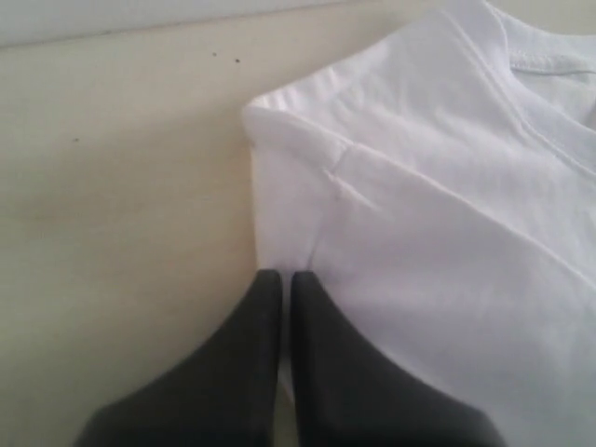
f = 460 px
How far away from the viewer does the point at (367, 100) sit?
162 mm
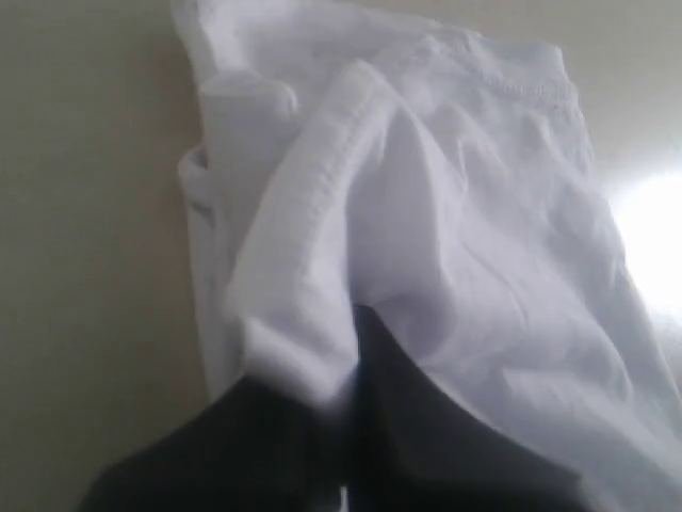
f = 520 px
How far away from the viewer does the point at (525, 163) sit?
210 mm
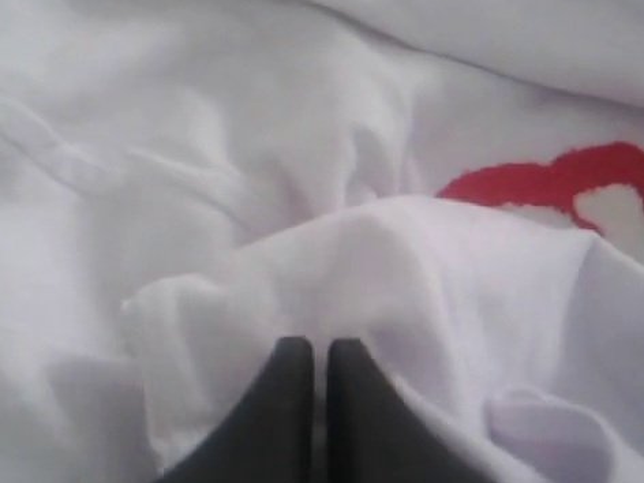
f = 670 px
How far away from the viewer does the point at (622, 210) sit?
195 mm
